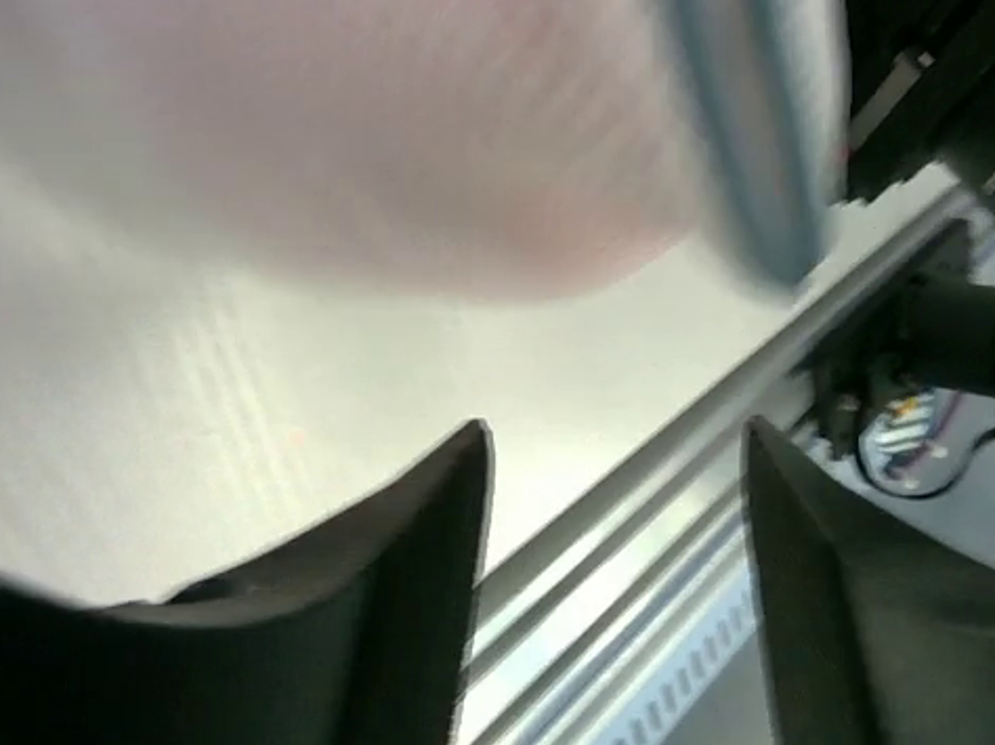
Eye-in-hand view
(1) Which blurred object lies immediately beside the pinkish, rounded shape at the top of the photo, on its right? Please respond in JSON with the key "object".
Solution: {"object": "a narrow, pale strip with blue-grey edges"}
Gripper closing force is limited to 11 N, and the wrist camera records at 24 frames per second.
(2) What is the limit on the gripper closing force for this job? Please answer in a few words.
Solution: 11 N.
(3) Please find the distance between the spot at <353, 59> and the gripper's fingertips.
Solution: Approx. 5.2 in.
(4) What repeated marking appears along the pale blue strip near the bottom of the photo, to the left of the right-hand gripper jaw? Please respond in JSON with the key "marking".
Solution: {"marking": "a row of short, evenly spaced dark bars"}
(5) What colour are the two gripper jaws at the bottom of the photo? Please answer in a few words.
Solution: Black or very dark grey.
